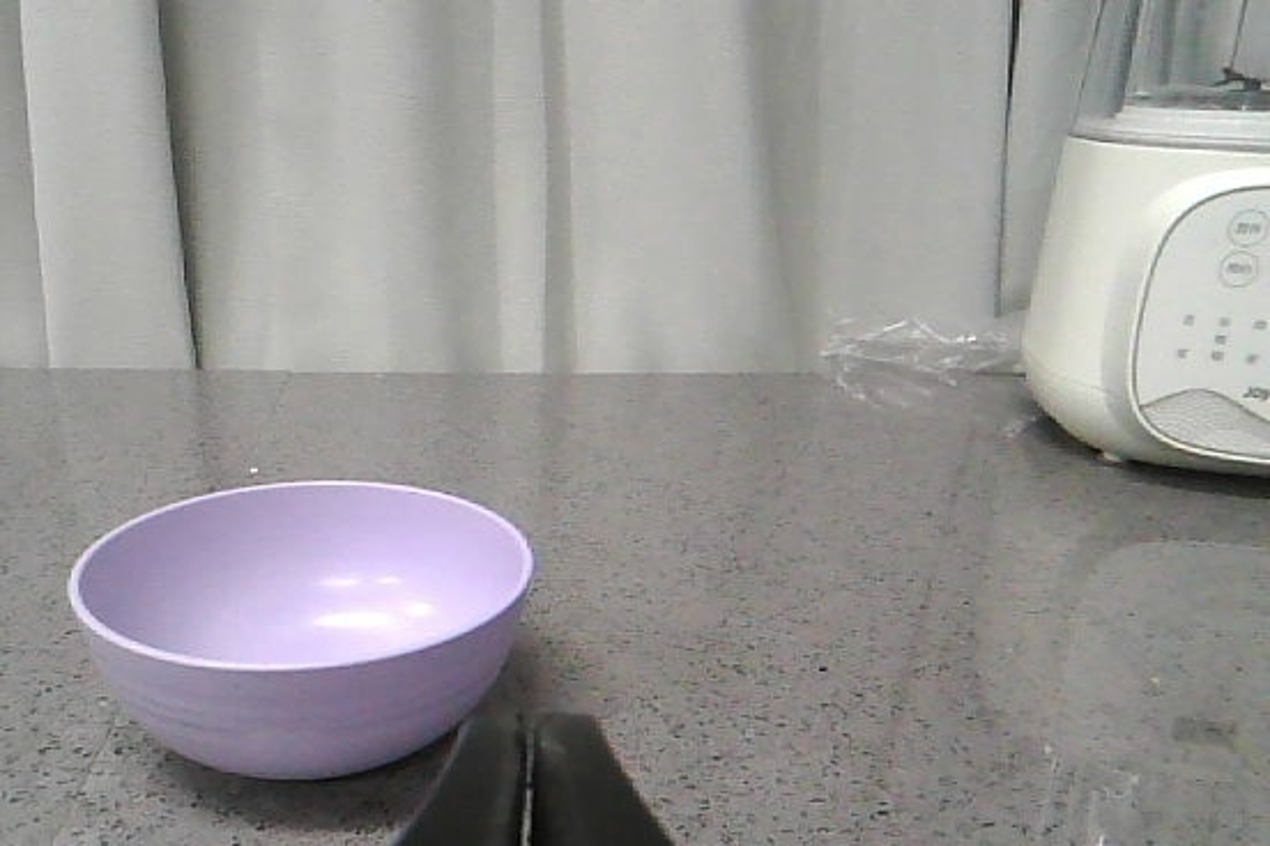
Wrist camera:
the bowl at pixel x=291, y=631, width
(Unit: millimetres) 113 mm
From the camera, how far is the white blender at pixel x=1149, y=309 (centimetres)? 56.1 cm
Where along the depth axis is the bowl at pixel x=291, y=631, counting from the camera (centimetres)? 38.7 cm
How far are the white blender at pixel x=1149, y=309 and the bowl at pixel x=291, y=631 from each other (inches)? 17.4 in
